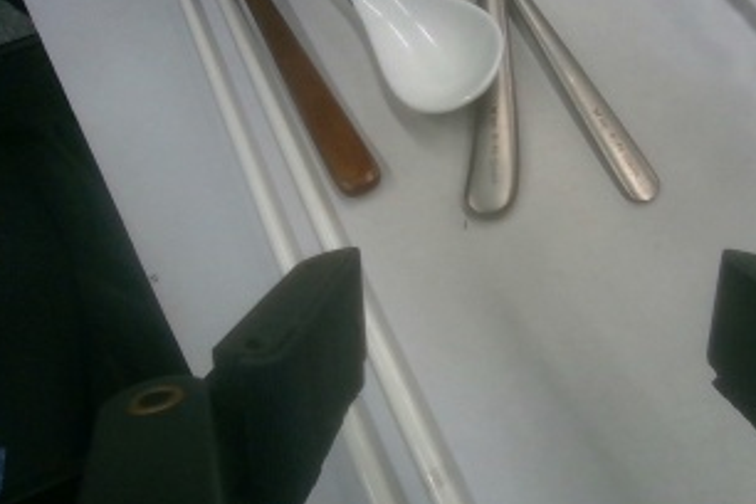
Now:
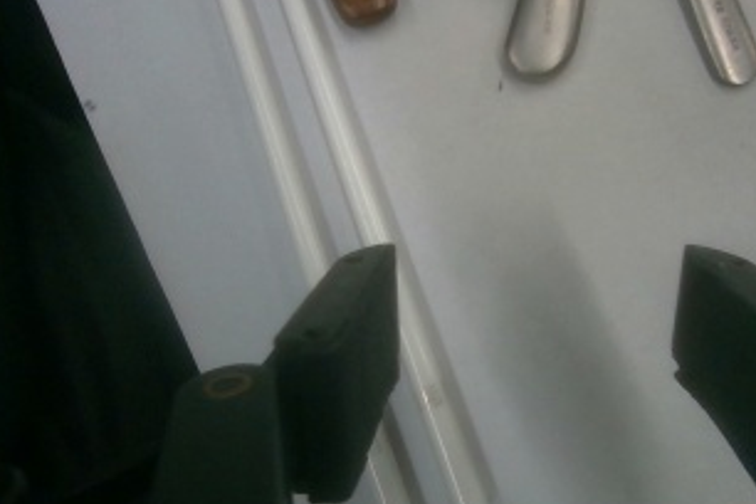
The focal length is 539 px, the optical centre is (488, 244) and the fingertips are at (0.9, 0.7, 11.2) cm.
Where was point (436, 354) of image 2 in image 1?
[436, 440]
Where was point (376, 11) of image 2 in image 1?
[367, 183]
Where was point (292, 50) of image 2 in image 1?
[306, 219]
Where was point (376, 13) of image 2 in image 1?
[367, 185]
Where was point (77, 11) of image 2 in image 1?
[146, 209]
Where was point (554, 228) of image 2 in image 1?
[521, 327]
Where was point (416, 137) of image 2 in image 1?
[404, 271]
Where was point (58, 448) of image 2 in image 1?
out of view
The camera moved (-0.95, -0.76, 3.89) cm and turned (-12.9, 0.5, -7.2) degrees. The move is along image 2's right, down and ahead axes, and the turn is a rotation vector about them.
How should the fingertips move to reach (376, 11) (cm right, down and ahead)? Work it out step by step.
Match in image 1: (367, 183)
Lens distortion: small
Corrected for the turn = (367, 183) rotated by (12.9, -0.5, 7.2) degrees = (372, 38)
Shift in y = 38 − 11 = 27 px
Pixels from centre = 38 − 244 = -206 px
Depth = (focal length × move down − pixels from centre × move ahead) ÷ shift = (539 × (-0.76) − (-206) × 3.89) ÷ 27 = (-409.64 − (-801.34)) ÷ 27 = 391.7 ÷ 27 = 14.5 cm
Right of the camera = (x − centre x) × depth ÷ focal length = (376 − 488) × 14.5 ÷ 539 = -3.0 cm
Down from the camera = (y − centre y) × depth ÷ focal length = (11 − 244) × 14.5 ÷ 539 = -6.3 cm
Offset = (right, down, depth) − fingertips = (-3.0, -6.3, 14.5) − (0.9, 0.7, 11.2) = (-3.9, -7.0, 3.3) cm
Between the fingers? no
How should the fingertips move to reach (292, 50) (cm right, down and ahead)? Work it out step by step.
Match in image 1: (306, 219)
Lens distortion: small
Corrected for the turn = (306, 219) rotated by (12.9, -0.5, 7.2) degrees = (306, 70)
Shift in y = 70 − 50 = 20 px
Pixels from centre = 70 − 244 = -174 px
Depth = (focal length × move down − pixels from centre × move ahead) ÷ shift = (539 × (-0.76) − (-174) × 3.89) ÷ 20 = (-409.64 − (-676.86)) ÷ 20 = 267.22 ÷ 20 = 13.4 cm
Right of the camera = (x − centre x) × depth ÷ focal length = (292 − 488) × 13.4 ÷ 539 = -4.9 cm
Down from the camera = (y − centre y) × depth ÷ focal length = (50 − 244) × 13.4 ÷ 539 = -4.8 cm
Offset = (right, down, depth) − fingertips = (-4.9, -4.8, 13.4) − (0.9, 0.7, 11.2) = (-5.8, -5.5, 2.2) cm
Between the fingers? no
